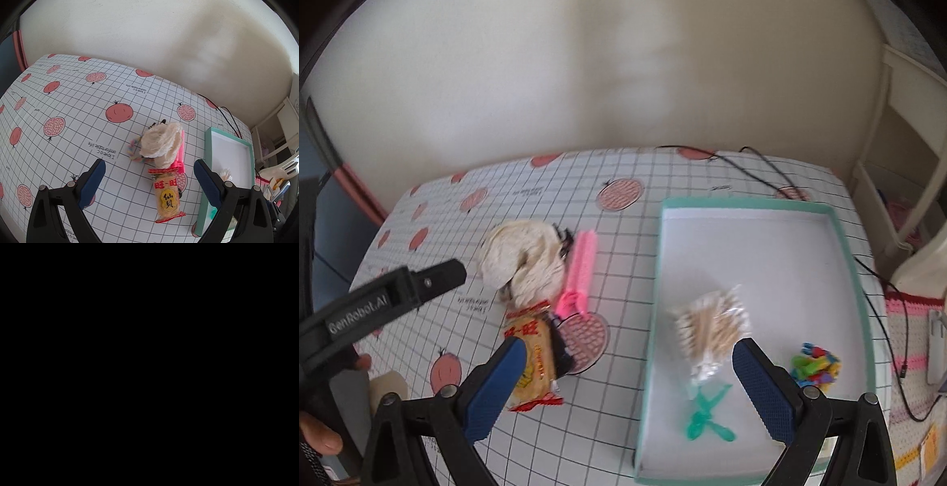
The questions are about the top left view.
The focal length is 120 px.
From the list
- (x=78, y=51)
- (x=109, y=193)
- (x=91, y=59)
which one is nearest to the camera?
(x=109, y=193)

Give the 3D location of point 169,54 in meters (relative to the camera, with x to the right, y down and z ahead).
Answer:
(0.079, -0.291, 0.379)

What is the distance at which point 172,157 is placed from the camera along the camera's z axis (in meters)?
0.191

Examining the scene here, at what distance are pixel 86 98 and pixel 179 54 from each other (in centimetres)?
36.7

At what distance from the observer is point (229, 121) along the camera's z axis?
38.7cm

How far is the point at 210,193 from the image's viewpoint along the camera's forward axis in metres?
0.072

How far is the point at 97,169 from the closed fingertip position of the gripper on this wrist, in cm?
6.2

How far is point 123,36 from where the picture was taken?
35.4 cm

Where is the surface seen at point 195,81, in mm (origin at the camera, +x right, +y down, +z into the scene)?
(198, -202, 438)

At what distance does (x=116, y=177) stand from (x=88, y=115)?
166mm

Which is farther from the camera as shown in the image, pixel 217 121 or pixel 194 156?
pixel 217 121

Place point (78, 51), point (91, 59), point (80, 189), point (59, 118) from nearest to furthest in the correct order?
1. point (80, 189)
2. point (59, 118)
3. point (91, 59)
4. point (78, 51)

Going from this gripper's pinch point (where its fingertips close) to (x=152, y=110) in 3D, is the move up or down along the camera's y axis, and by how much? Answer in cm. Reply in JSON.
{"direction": "up", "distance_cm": 8.5}

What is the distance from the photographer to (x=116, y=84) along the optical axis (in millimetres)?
337

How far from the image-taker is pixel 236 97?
15.88 inches

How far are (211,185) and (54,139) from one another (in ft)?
1.005

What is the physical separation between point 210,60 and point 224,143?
1.016 ft

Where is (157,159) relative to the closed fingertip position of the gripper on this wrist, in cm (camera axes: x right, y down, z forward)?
(1.5, 2.0, 6.5)

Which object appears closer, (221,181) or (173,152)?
(221,181)

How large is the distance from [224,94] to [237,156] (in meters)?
0.281

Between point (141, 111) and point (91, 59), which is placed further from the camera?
point (91, 59)

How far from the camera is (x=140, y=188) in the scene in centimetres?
20.9

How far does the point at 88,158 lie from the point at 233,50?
22.07 inches

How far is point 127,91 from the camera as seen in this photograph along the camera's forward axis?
0.330m

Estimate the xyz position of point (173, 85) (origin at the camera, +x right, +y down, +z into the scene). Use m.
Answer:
(0.088, -0.161, 0.394)

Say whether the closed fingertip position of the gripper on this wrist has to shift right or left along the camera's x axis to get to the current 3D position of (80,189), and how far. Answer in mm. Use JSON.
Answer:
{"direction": "left", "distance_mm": 48}

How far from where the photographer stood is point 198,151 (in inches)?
11.09
